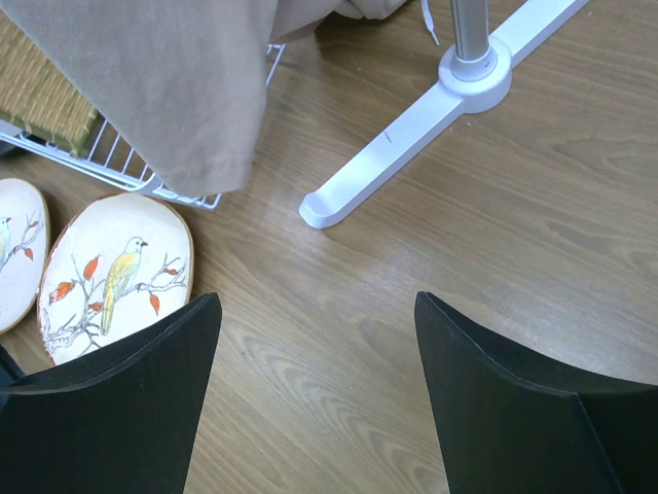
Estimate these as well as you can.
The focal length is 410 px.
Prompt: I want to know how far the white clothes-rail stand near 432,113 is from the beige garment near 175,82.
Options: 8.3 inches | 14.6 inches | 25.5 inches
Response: 8.3 inches

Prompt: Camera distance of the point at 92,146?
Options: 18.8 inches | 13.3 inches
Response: 18.8 inches

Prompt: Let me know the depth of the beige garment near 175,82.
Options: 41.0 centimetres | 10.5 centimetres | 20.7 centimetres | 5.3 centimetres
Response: 20.7 centimetres

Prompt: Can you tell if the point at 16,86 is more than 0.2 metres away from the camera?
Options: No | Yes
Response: Yes

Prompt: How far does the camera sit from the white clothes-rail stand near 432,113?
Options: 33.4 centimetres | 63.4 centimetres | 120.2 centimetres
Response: 33.4 centimetres

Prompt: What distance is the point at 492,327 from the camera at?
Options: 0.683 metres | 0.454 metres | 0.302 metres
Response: 0.302 metres

